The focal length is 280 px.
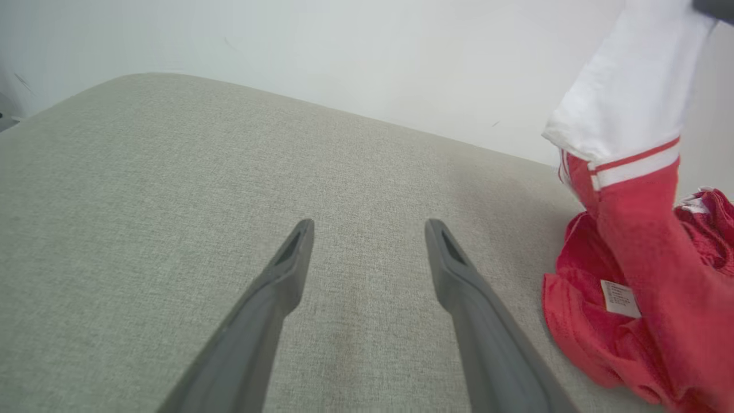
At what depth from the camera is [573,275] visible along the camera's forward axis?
230mm

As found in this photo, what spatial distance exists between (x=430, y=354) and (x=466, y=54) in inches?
20.26

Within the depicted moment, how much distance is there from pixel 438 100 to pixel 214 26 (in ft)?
1.420

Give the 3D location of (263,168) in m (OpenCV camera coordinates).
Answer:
(-0.090, -0.025, 0.246)

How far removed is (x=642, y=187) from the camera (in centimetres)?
15.2

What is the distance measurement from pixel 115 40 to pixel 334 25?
408mm

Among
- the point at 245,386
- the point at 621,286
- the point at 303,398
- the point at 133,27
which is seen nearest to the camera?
the point at 245,386

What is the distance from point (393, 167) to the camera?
298mm

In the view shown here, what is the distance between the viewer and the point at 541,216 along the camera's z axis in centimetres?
30.0

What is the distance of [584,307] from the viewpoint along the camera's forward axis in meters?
0.201

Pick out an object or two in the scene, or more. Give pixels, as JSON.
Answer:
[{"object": "garment", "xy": [631, 241]}]

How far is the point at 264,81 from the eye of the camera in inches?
21.19

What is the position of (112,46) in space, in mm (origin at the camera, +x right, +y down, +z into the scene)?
(-473, -283, 500)

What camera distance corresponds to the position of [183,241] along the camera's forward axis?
0.582 ft

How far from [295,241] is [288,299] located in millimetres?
20

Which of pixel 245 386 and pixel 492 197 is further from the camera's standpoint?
pixel 492 197

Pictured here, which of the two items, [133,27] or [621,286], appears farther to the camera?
[133,27]

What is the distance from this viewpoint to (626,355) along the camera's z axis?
0.560 feet
